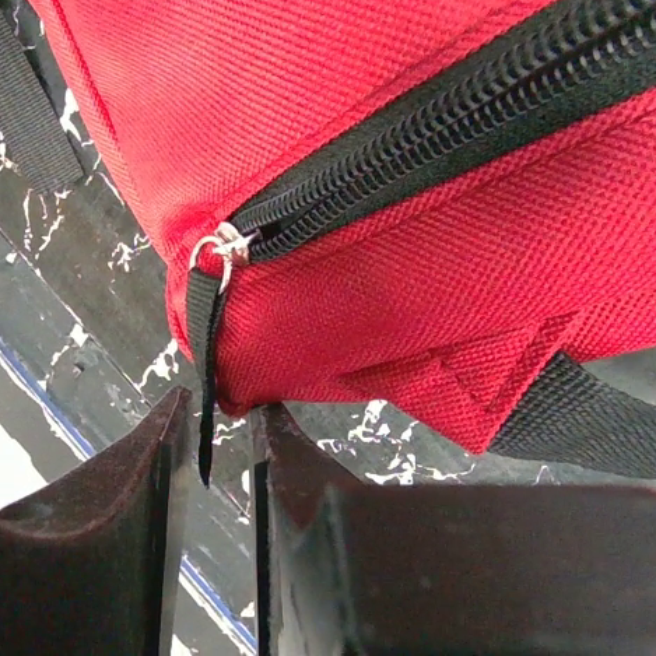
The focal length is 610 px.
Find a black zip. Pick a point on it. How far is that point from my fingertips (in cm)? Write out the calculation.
Where the fingertips would meet: pixel (217, 398), depth ≈ 14.9 cm
Black zip: pixel (621, 37), depth ≈ 7.4 cm
Forward = object depth - fingertip depth = 7.4 - 14.9 = -7.5 cm
Right of the fingertips ≈ 5.4 cm
Down from the fingertips ≈ -5.3 cm
Straight-line distance = sqrt(forward^2 + right^2 + down^2) = sqrt((-7.5)^2 + 5.4^2 + (-5.3)^2) = 10.7 cm
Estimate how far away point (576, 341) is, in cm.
10.3
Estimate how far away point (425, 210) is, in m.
0.098
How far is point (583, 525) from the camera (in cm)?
3.3
